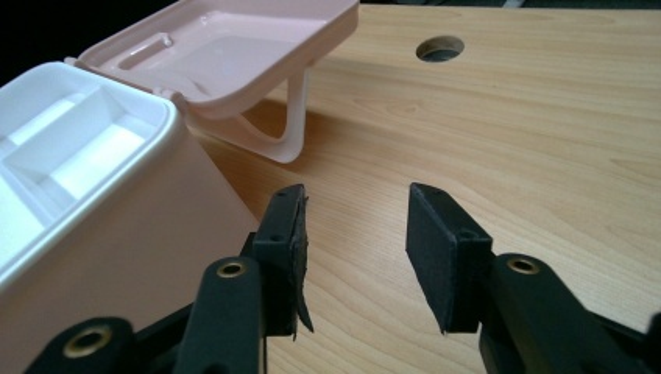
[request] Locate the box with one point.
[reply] (x=133, y=226)
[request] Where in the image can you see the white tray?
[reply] (x=70, y=147)
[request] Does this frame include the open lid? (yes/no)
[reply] yes
